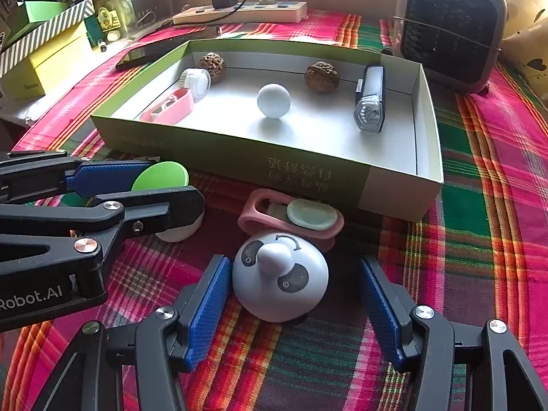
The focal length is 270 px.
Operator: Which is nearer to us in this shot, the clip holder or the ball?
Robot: the clip holder
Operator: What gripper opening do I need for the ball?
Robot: ~25 millimeters
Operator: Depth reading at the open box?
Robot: ~131 millimeters
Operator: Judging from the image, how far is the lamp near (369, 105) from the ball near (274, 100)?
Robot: ~67 millimeters
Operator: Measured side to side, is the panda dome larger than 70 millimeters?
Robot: no
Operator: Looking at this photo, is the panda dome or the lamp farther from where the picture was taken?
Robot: the lamp
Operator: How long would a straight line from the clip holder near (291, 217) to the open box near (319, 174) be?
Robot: ~28 millimeters
